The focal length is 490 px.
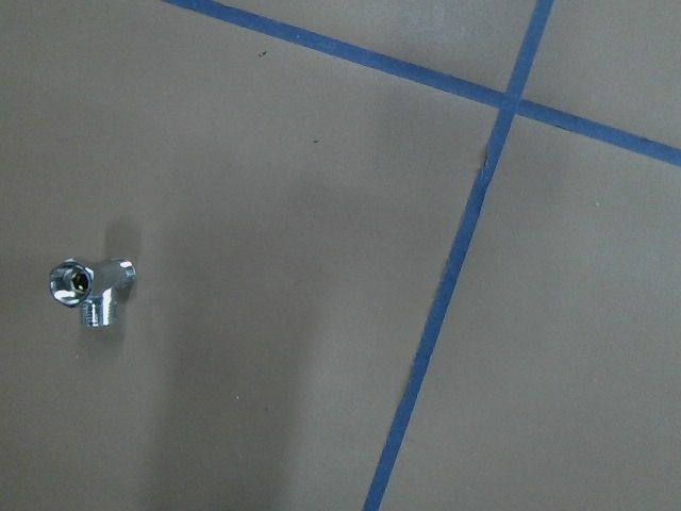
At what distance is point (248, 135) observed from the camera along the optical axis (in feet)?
1.041

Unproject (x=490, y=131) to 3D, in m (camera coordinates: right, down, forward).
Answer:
(0.094, -0.077, 0.311)

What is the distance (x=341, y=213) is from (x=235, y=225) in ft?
0.226

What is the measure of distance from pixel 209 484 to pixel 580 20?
1.258 feet

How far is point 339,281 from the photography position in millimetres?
319

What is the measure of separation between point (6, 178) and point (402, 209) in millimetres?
261

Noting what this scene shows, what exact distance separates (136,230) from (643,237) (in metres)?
0.325

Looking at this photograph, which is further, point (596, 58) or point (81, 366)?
point (81, 366)

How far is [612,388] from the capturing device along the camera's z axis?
1.035ft

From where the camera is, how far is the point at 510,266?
31.5 cm

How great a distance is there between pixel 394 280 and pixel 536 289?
0.091 metres

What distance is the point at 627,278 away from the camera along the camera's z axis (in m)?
0.312

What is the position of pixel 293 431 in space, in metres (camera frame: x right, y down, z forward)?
(-0.032, 0.117, 0.324)

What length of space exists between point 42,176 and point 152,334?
127 millimetres

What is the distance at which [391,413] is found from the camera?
321mm

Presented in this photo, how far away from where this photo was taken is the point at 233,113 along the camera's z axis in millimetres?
317

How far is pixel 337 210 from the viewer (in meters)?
0.317

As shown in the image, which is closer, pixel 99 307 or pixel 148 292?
pixel 99 307

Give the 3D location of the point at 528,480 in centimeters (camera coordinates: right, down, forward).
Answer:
(12.1, 14.8, 32.0)

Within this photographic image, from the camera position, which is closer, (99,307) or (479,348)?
(99,307)

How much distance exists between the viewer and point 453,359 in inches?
12.54
